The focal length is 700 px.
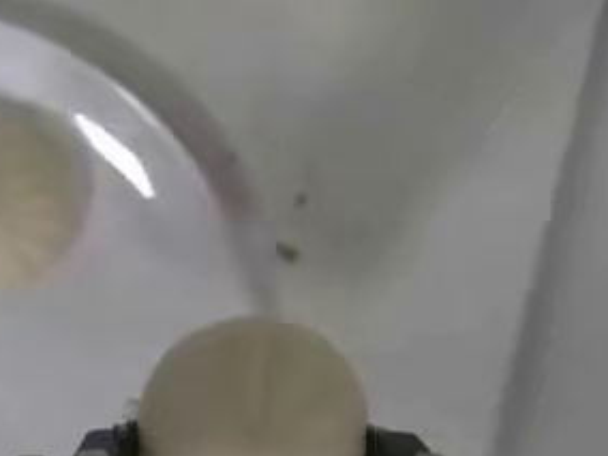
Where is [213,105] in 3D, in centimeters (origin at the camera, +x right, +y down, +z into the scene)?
(-5.0, -6.5, 37.9)

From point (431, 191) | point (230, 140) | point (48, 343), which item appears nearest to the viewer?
point (48, 343)

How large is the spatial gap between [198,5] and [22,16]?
91 mm

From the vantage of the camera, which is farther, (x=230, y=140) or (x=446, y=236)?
(x=446, y=236)

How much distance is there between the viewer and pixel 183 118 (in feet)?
1.224

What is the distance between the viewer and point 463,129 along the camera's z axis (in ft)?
1.421

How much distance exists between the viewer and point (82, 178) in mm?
342

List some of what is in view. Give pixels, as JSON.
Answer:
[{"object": "held baozi", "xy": [251, 414]}]

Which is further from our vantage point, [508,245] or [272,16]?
[508,245]

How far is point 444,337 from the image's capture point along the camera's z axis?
430 millimetres

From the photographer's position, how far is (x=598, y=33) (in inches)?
18.02

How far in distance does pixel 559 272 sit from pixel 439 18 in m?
0.163

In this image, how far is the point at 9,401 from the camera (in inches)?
13.26

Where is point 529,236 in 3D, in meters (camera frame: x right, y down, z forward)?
(0.135, 0.006, 0.445)

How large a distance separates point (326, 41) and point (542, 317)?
20.4 centimetres

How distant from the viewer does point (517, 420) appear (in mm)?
421

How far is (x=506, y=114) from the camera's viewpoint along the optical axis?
1.452 ft

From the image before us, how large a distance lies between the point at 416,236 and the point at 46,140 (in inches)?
8.52
